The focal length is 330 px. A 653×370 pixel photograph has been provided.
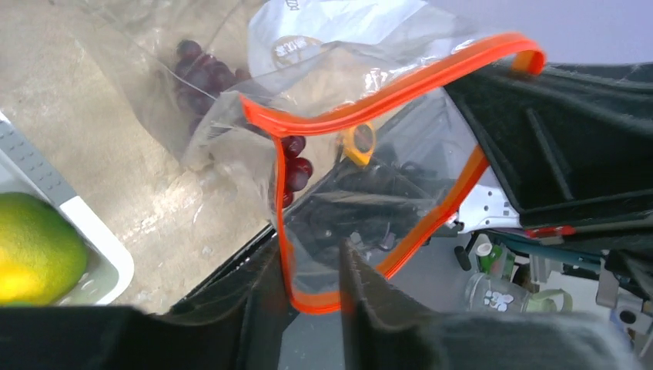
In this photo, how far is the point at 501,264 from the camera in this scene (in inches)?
33.76

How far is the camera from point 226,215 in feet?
1.148

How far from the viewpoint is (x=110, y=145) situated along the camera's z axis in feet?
0.886

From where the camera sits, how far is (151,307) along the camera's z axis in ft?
0.997

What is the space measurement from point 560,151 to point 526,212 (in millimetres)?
34

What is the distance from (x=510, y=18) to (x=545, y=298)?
0.572m

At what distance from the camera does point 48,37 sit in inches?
9.33

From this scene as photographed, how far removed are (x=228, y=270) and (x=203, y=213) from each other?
71 millimetres

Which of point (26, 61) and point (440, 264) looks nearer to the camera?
point (26, 61)

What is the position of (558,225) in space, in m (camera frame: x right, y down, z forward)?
(0.105, 0.018, 0.152)

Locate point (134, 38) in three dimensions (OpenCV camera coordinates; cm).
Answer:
(-16.4, -12.3, 27.5)

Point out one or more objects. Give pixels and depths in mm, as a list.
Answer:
- zipper (361, 116): 90 mm

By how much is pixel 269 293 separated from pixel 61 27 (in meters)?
0.275

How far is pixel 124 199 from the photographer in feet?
0.921

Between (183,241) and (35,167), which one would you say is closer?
(35,167)

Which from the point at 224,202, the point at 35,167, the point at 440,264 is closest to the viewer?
the point at 35,167

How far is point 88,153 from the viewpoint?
10.23 inches

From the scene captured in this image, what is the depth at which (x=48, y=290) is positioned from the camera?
0.194 meters
